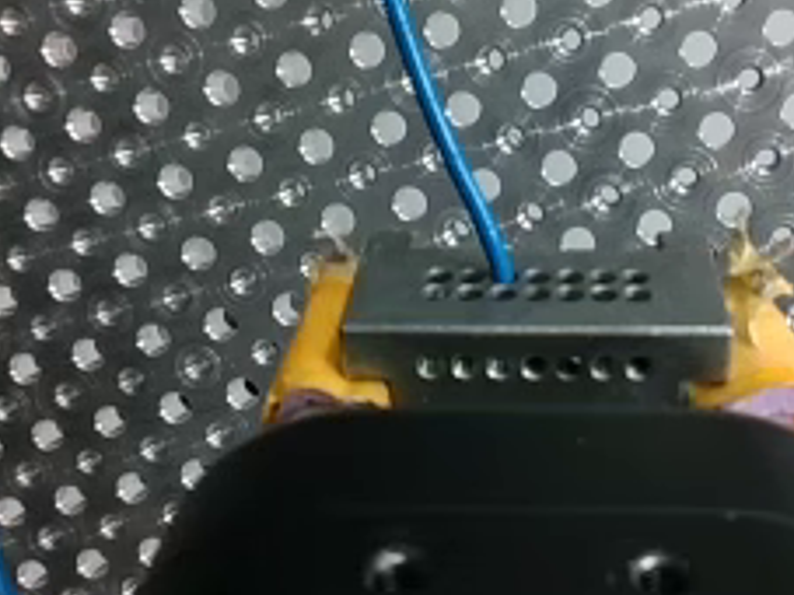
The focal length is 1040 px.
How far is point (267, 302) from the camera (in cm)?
28.2
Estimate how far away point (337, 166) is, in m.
0.272
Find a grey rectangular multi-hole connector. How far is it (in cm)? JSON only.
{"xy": [603, 330], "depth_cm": 11.5}
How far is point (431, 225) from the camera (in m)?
0.272
